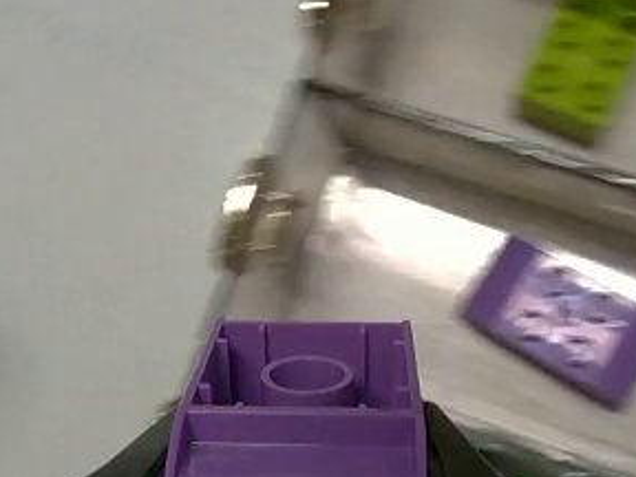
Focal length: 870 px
Q1. How far into the scene is point <436, 62>, counting from the camera? Answer in a sentence.
A1. The distance between the lens and point <436, 62> is 0.314 m.

Q2. Work out how far point <155, 76> is from the camera's viewpoint. Answer in a sentence.
A2. Point <155, 76> lies at roughly 0.335 m from the camera.

Q3. When you look at this photo, can you tell me which of the two, point <308, 464> or point <354, 283>, is positioned farther away from the camera that took it? Answer in a sentence.
A3. Of point <308, 464> and point <354, 283>, the camera is farther from point <354, 283>.

Q4. distance point <65, 184> and point <308, 464>
Answer in a sentence.
A4. distance from point <65, 184> to point <308, 464> is roughly 0.252 m

Q5. What is the true 3D distance from point <570, 310> to point <155, 76>? Answer in a sentence.
A5. Going straight from point <570, 310> to point <155, 76> covers 0.176 m.

